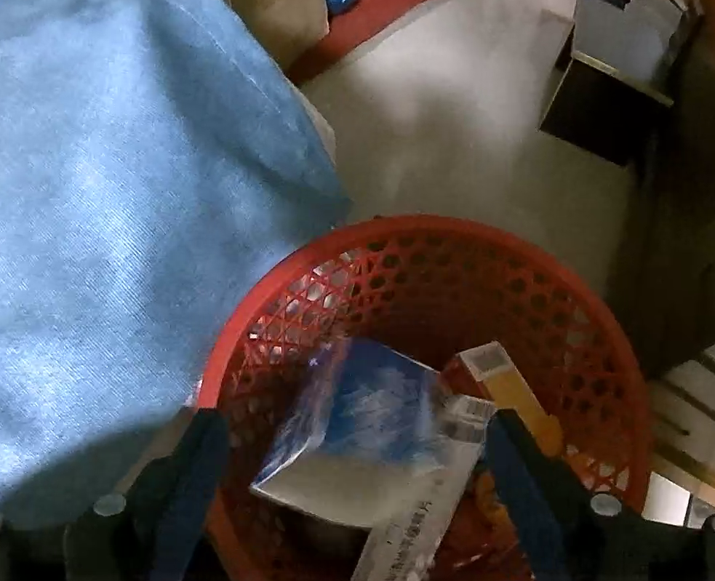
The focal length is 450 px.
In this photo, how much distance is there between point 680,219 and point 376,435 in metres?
0.450

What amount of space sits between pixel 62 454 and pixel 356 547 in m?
0.155

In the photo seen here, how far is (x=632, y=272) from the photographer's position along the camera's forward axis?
531mm

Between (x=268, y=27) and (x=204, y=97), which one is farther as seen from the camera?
(x=268, y=27)

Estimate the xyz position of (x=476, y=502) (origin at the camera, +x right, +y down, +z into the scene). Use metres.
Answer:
(0.066, 0.117, 0.221)

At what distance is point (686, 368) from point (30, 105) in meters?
0.498

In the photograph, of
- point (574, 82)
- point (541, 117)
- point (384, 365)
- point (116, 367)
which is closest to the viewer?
point (116, 367)

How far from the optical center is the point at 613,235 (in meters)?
0.692

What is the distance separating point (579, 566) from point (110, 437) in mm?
185

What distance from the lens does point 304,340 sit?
0.269m

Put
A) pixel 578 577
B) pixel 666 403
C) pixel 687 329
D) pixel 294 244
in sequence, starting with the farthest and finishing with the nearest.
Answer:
pixel 666 403
pixel 687 329
pixel 294 244
pixel 578 577

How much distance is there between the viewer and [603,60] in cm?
60.9

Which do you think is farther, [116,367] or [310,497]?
[310,497]

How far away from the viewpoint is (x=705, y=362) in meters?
0.264

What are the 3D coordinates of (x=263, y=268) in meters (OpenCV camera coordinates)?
(-0.049, -0.012, 0.232)

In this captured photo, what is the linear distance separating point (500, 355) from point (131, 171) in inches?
9.85

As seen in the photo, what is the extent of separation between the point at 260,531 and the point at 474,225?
206 mm

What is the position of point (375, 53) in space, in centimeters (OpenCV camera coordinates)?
(4.0, -51.9, 88.1)

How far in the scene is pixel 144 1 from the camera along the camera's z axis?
22.3cm

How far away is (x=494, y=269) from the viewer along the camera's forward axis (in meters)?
0.265

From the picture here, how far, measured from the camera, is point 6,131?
189 mm

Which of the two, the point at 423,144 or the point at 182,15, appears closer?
the point at 182,15

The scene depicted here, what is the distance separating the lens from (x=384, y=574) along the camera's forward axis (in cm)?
19.5
